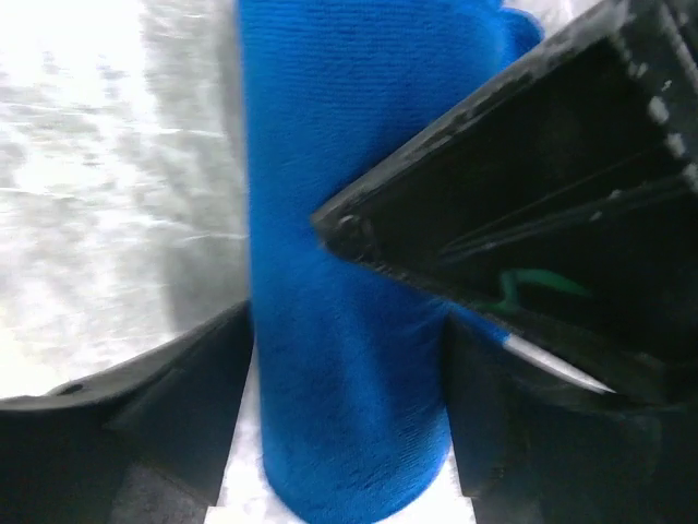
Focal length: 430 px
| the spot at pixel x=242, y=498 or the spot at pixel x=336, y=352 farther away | the spot at pixel x=242, y=498 |
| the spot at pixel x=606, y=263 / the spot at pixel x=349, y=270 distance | 0.06 m |
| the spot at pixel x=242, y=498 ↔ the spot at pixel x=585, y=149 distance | 0.19 m |
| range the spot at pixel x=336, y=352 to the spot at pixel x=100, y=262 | 0.08 m |
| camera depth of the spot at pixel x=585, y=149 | 0.07 m |
